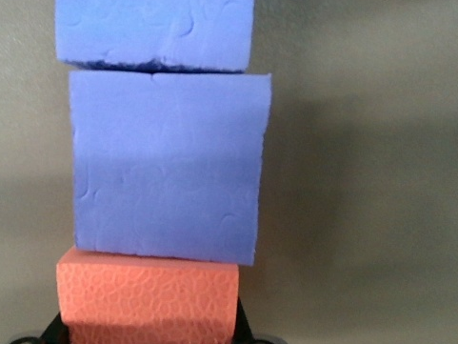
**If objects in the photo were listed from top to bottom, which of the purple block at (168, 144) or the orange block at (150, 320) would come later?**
the orange block

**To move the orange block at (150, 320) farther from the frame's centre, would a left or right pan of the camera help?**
right

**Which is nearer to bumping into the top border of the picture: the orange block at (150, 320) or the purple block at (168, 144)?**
the purple block

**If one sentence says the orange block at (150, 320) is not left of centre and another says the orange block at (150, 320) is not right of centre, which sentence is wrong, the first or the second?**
the first

